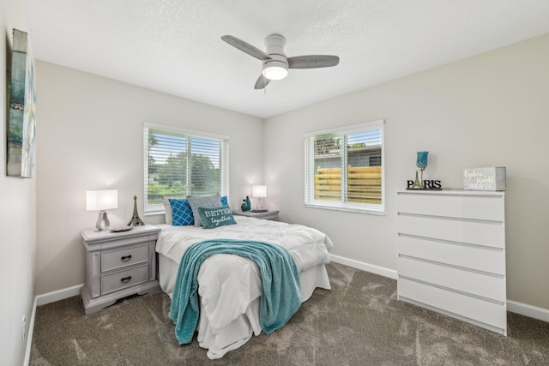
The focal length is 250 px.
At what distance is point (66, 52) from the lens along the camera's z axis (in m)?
2.51

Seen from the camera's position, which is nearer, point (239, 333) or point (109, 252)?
point (239, 333)

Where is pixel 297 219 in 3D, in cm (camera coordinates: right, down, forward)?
(41, 65, 441)

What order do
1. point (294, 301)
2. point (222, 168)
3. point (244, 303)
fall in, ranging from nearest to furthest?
1. point (244, 303)
2. point (294, 301)
3. point (222, 168)

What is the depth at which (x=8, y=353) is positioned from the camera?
45.6 inches

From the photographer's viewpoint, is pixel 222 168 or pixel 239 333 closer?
pixel 239 333

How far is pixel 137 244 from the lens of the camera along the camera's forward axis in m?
2.78

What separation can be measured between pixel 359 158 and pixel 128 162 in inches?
127

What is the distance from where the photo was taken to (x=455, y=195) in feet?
7.72

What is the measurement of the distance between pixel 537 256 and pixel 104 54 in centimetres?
470

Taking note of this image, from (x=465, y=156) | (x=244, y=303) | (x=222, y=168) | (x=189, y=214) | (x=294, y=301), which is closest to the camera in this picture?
(x=244, y=303)

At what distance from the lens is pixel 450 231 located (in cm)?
237

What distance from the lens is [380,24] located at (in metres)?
2.08

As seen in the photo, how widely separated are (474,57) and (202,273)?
11.3 ft

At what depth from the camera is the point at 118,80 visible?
3.16m

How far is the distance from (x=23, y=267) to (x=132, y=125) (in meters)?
2.10

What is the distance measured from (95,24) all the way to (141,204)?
2113 millimetres

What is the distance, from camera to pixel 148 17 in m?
2.01

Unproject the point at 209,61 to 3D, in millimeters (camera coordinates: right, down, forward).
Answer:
(-706, -1328, 2686)

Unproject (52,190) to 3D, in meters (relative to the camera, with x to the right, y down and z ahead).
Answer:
(-2.43, 0.08, 2.70)

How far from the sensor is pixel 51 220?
269cm

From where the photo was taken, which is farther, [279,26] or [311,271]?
[311,271]

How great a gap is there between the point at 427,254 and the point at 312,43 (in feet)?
7.83
